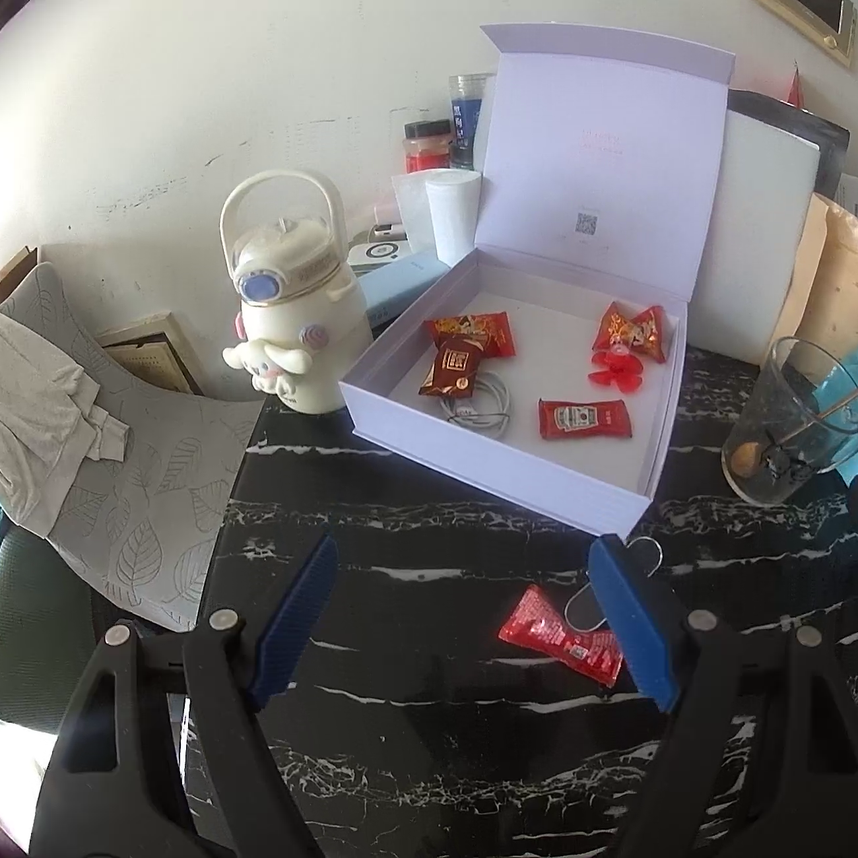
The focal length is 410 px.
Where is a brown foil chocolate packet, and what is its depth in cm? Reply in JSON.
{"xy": [458, 358], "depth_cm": 32.0}
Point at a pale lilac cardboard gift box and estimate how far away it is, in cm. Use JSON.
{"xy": [604, 123], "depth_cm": 27.5}
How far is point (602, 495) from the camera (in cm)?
22.0
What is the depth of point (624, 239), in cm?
32.1
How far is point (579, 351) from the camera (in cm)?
36.0
